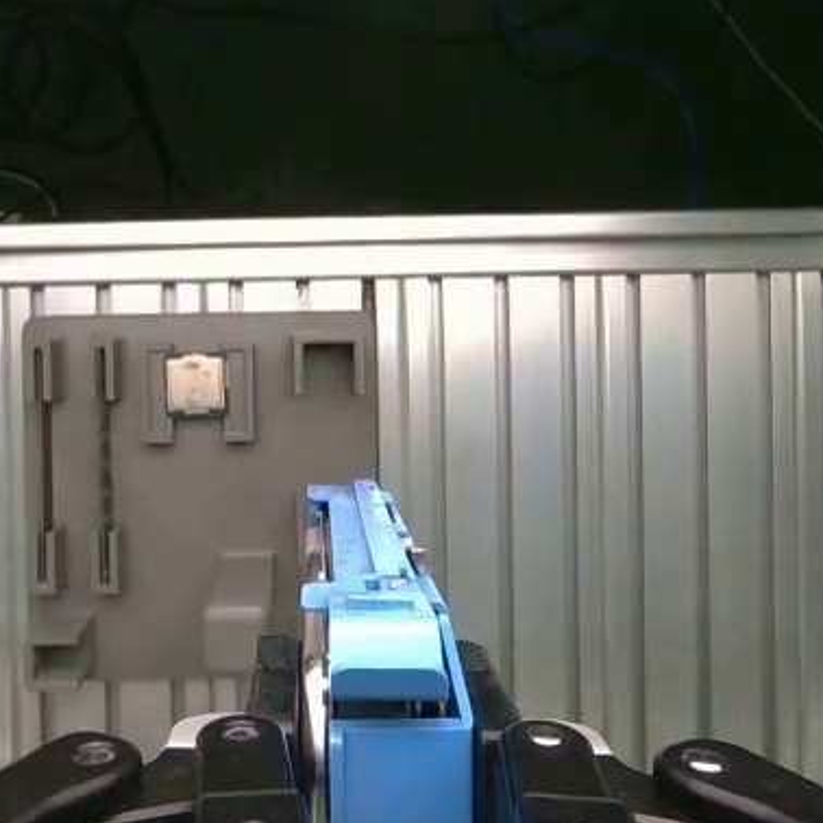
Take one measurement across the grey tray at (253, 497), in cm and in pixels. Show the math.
True size ≈ 21.7 cm
Opposite edges: (199, 315), (203, 679)
Size in pixels = √((203 - 199)² + (679 - 315)²) = 364 px
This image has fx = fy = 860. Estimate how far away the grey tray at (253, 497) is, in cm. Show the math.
Distance from the camera = focal length × true size / size in pixels = 860 × 21.7 / 364 = 51.3 cm
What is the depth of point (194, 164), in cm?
134.6
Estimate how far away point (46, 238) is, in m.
0.517
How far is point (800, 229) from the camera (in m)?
0.518
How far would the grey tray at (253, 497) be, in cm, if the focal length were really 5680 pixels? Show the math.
Distance from the camera = focal length × true size / size in pixels = 5680 × 21.7 / 364 = 338.6 cm
